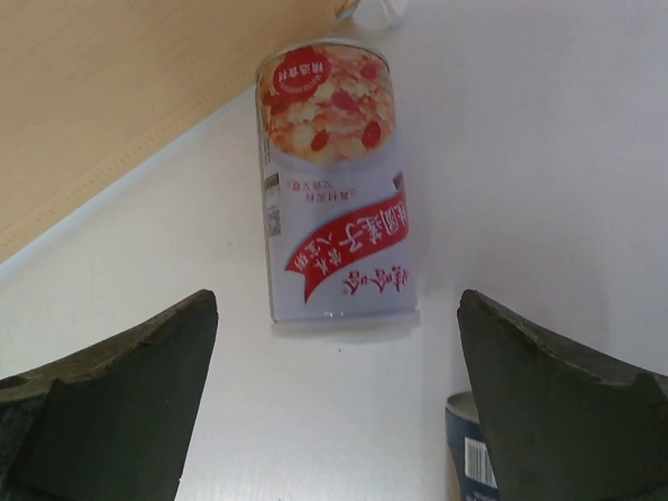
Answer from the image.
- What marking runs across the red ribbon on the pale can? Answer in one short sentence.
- White Chinese characters run across the red ribbon, and they appear upside down.
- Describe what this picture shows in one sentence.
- A pale can with a red ribbon and a food picture on its label sits on a whitish surface between two black gripper fingers, with part of a dark can at the lower right and a tan board at the upper left.
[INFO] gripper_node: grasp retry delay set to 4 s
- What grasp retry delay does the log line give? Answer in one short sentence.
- The grasp retry delay is 4 s.
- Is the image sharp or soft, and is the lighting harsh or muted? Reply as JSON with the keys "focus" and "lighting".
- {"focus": "soft", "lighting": "muted"}
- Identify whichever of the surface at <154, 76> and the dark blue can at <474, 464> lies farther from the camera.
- In this photo, of the surface at <154, 76> and the dark blue can at <474, 464>, the more distant one is the surface at <154, 76>.
